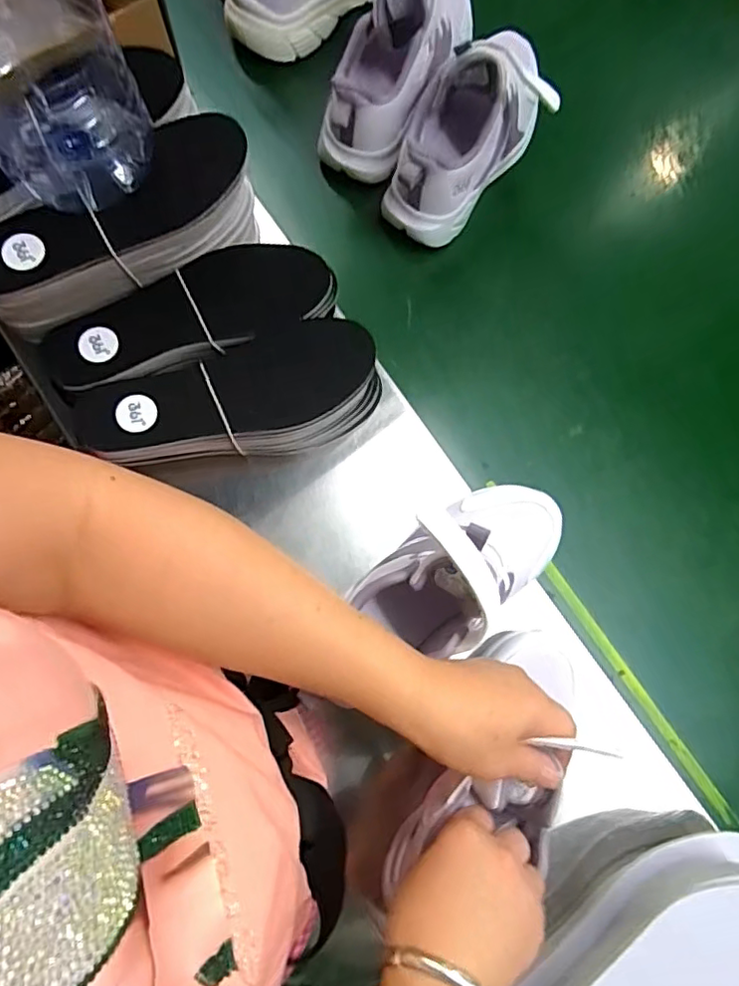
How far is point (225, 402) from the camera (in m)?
0.401
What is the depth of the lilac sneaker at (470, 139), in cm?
48.9
